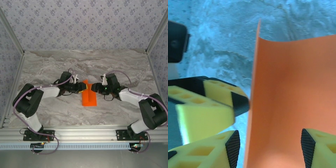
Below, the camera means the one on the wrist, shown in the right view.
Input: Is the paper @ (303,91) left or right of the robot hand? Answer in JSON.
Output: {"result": "right"}
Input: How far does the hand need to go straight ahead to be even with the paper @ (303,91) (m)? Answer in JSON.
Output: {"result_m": 0.077}
